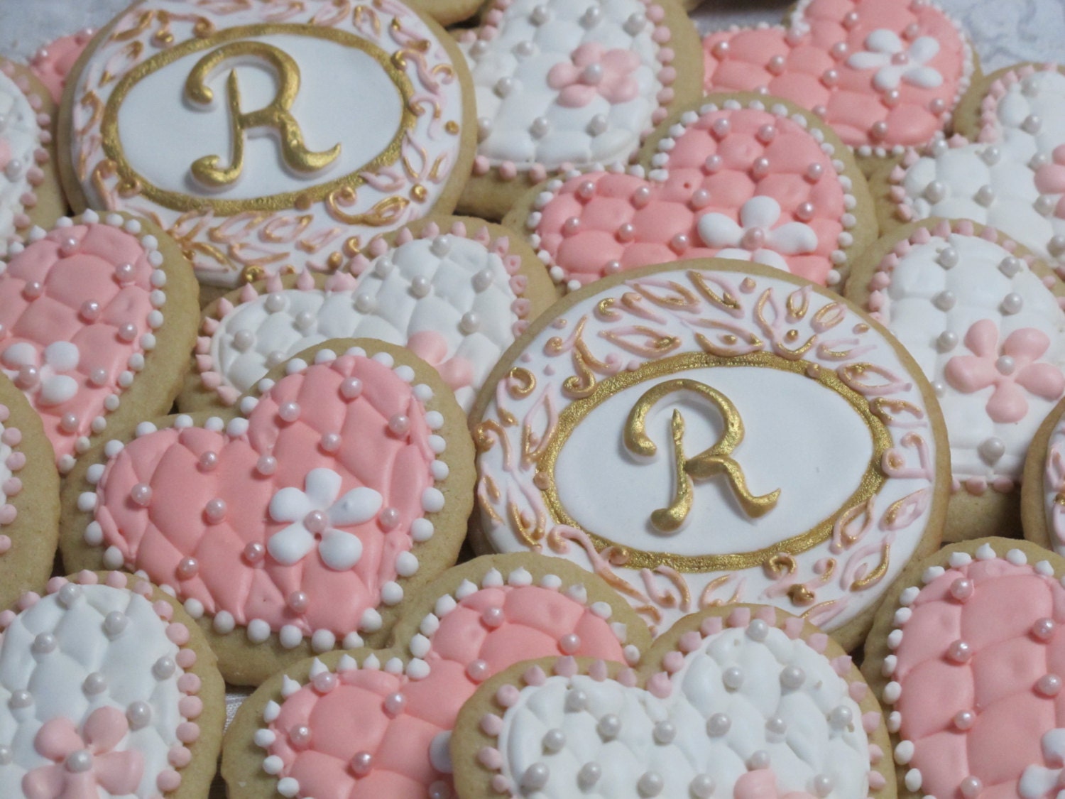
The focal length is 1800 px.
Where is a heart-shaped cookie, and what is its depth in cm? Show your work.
Location: (287, 503)
Opposite edges: (66, 560), (468, 452)
Size in pixels = sqrt((468 - 66)^2 + (560 - 452)^2) = 416 px
Physical size ≈ 7.6 cm
Depth = focal length * physical size / size in pixels = 1800 * 7.6 / 416 = 32.9 cm
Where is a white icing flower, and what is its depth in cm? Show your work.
Location: (757, 234)
Opposite edges: (698, 227), (816, 241)
Size in pixels = sqrt((816 - 698)^2 + (241 - 227)^2) = 119 px
Physical size ≈ 2.4 cm
Depth = focal length * physical size / size in pixels = 1800 * 2.4 / 119 = 36.3 cm
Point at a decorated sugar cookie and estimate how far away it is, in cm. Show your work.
Location: (713, 447)
Opposite edges: (474, 411), (947, 481)
Size in pixels = sqrt((947 - 474)^2 + (481 - 411)^2) = 478 px
Physical size ≈ 8.8 cm
Depth = focal length * physical size / size in pixels = 1800 * 8.8 / 478 = 33.1 cm
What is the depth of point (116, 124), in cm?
37.9
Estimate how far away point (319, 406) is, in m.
0.33
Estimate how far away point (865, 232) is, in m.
0.37
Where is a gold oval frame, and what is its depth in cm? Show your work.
Location: (700, 362)
Opposite edges: (537, 468), (888, 449)
Size in pixels = sqrt((888 - 537)^2 + (468 - 449)^2) = 352 px
Physical size ≈ 6.5 cm
Depth = focal length * physical size / size in pixels = 1800 * 6.5 / 352 = 33.2 cm
